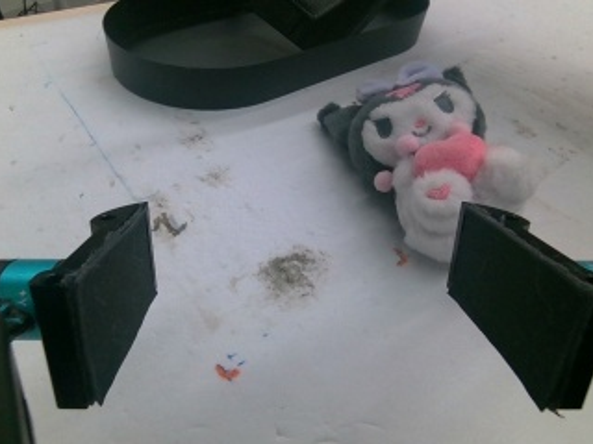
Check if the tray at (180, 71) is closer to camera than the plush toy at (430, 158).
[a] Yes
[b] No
b
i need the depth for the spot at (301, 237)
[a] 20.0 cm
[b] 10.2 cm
a
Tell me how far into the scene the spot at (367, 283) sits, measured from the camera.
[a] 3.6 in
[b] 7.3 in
b
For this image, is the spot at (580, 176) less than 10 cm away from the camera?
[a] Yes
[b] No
b
